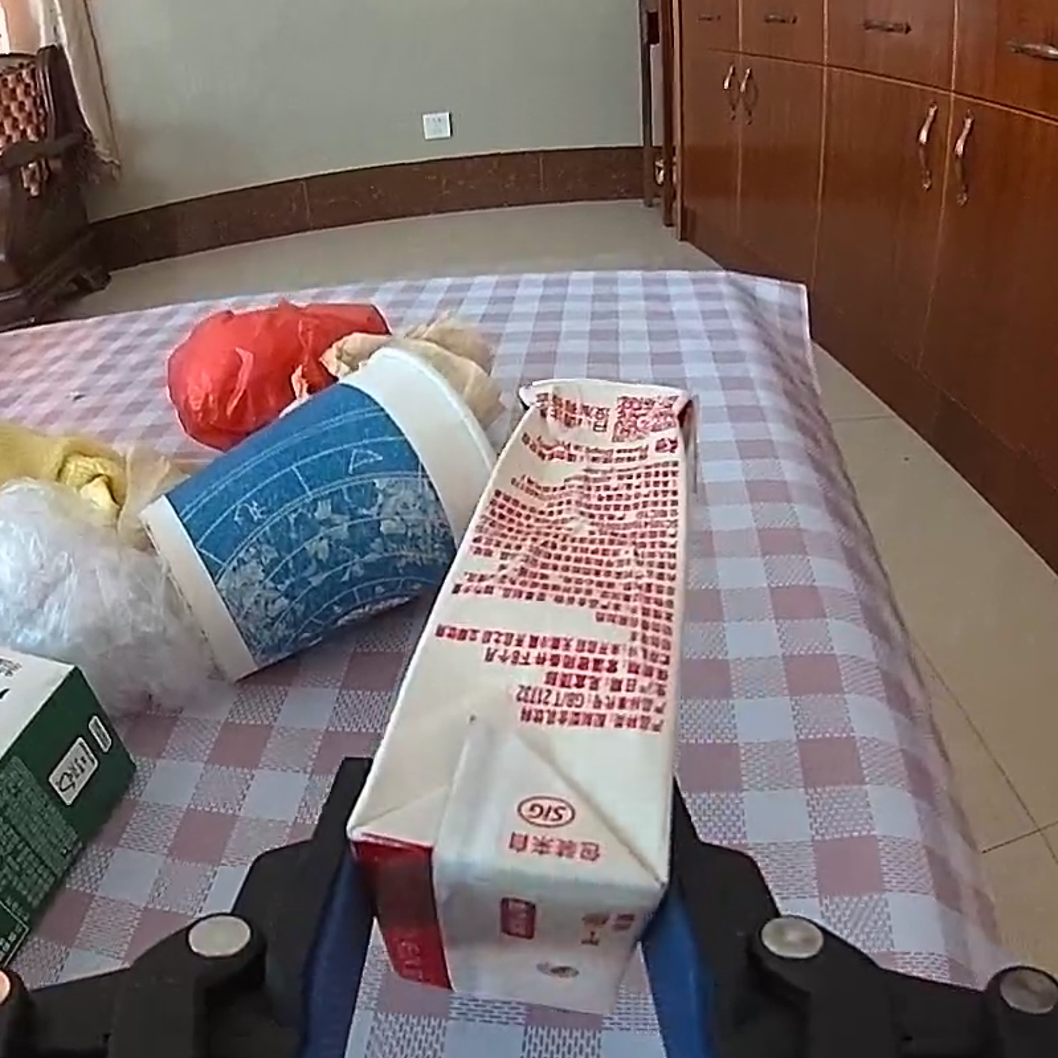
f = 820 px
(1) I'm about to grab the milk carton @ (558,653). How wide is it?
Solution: 3.7 cm.
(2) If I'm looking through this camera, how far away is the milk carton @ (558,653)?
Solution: 11.4 cm.
